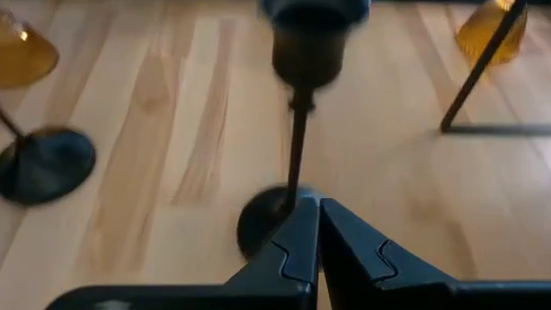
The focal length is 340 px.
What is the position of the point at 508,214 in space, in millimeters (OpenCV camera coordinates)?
(175, 44, 242)

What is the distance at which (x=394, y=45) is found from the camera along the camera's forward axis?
36.4 centimetres

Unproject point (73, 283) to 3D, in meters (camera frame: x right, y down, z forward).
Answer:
(-0.124, 0.079, 0.212)

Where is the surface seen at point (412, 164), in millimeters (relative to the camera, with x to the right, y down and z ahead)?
(112, 8, 269)

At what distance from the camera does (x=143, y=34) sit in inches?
14.38

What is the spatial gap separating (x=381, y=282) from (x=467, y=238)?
21.3 centimetres

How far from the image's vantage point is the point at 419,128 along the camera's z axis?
0.292 meters

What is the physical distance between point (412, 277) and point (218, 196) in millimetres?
202

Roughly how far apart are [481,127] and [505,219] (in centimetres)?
9.2

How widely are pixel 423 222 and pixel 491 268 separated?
5.1 cm

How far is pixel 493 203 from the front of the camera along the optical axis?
24.8cm

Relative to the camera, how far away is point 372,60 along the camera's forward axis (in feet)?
1.140

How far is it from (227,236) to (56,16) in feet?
1.082

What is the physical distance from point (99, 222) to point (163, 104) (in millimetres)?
116

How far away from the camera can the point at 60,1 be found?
398 millimetres

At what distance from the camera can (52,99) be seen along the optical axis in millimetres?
306

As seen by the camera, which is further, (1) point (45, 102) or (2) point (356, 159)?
(1) point (45, 102)

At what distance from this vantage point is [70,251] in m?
0.224

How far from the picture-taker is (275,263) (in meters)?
0.064

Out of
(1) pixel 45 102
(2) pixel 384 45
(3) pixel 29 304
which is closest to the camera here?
(3) pixel 29 304

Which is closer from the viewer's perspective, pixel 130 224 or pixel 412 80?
pixel 130 224

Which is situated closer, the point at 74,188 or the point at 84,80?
the point at 74,188

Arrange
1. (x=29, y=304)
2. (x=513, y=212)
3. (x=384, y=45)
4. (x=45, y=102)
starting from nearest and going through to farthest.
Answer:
(x=29, y=304), (x=513, y=212), (x=45, y=102), (x=384, y=45)
